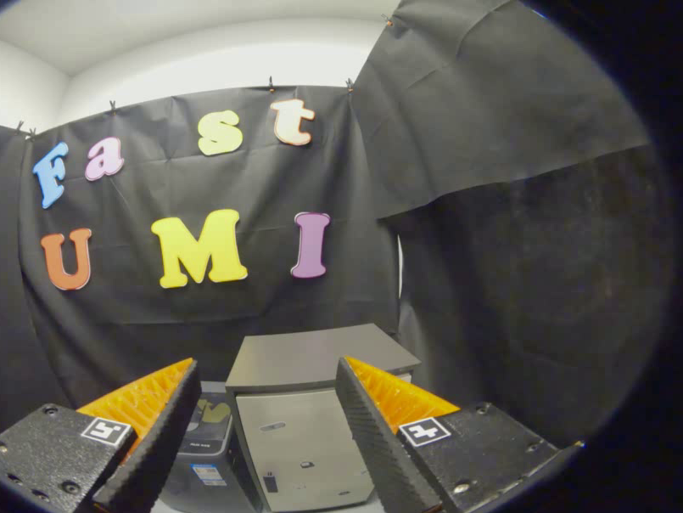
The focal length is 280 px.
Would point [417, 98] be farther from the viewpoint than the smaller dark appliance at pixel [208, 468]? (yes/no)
Yes
